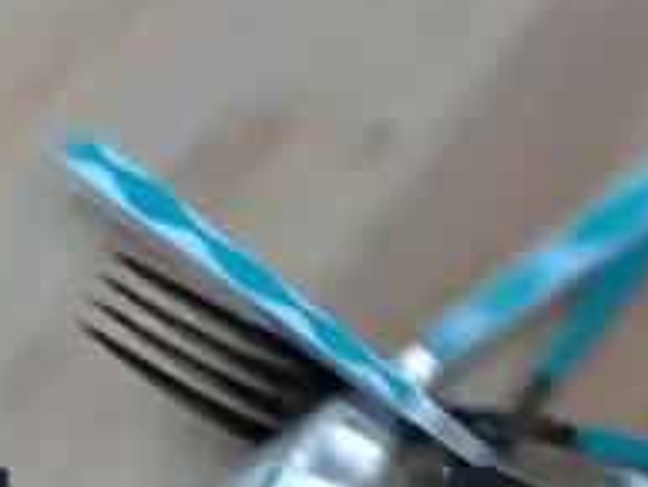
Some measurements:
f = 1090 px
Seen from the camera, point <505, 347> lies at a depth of 229 millimetres.
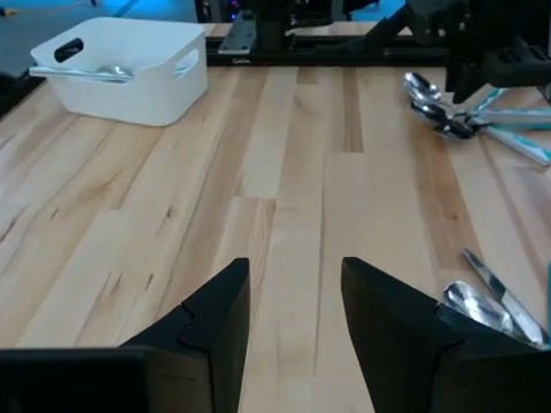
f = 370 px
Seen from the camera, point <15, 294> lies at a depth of 298 millimetres.
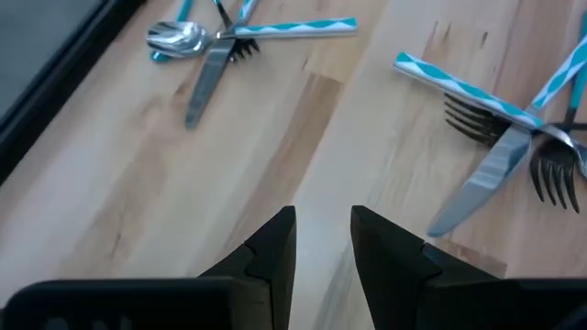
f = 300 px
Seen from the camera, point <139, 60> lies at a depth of 268 millimetres.
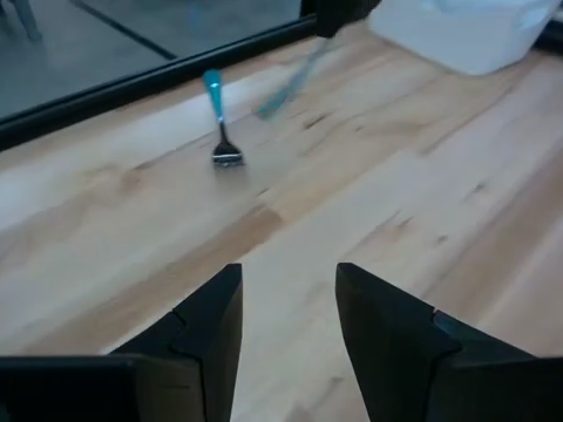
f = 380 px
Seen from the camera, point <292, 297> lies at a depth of 242 millimetres.
